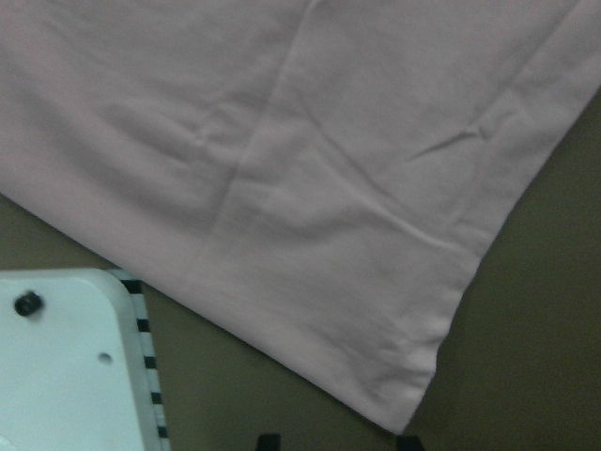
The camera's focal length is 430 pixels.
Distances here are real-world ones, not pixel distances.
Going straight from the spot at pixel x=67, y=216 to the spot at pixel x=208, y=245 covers 3 inches.
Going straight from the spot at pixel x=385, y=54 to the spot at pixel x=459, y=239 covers 3 inches.
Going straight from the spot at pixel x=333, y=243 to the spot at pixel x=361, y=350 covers 2 inches.
